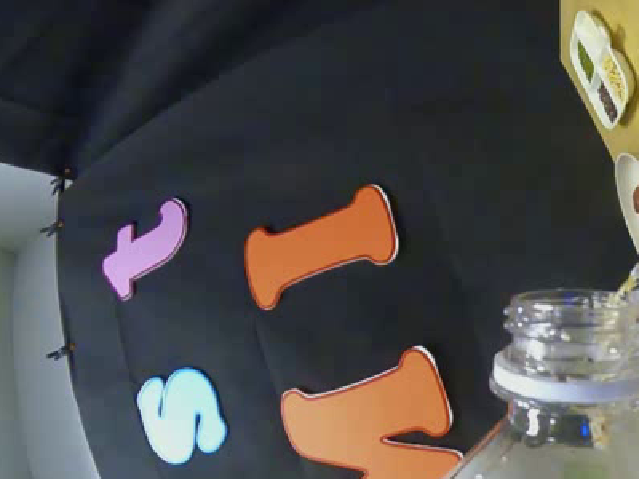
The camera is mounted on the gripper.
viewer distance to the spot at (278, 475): 34 inches
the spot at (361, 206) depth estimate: 37 inches
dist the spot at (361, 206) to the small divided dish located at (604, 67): 20 inches
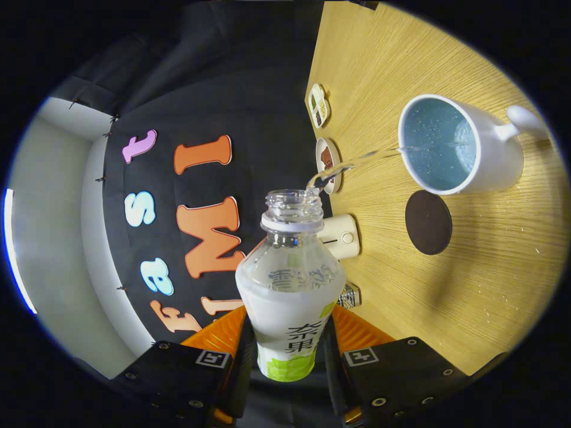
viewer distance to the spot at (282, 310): 3 inches
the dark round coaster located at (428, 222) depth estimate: 8 inches
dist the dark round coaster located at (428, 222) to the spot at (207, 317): 39 inches
